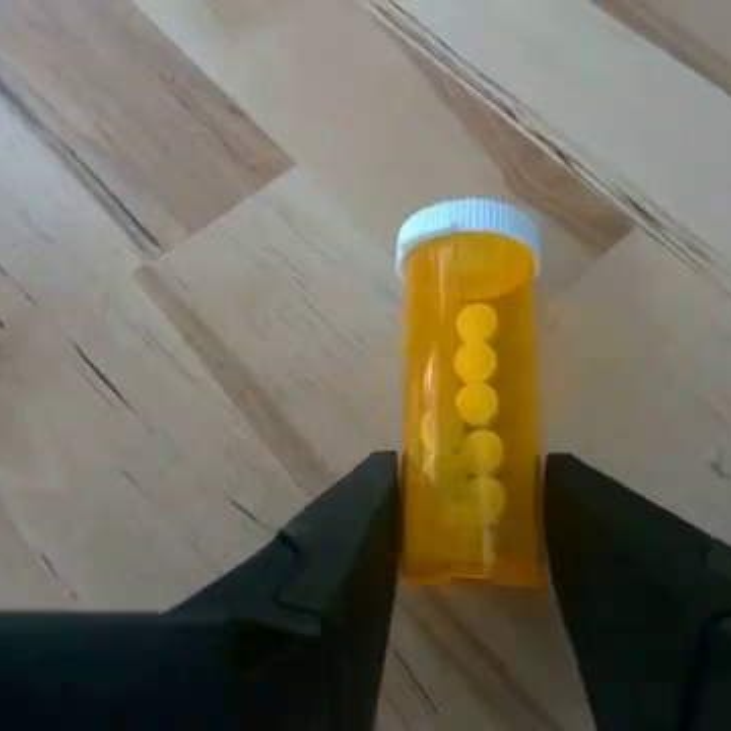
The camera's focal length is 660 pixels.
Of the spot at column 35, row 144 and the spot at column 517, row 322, the spot at column 35, row 144 is lower.
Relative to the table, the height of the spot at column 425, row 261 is 2.6 centimeters.
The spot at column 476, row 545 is 2.2 centimeters above the table.
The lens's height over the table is 11.8 centimeters.
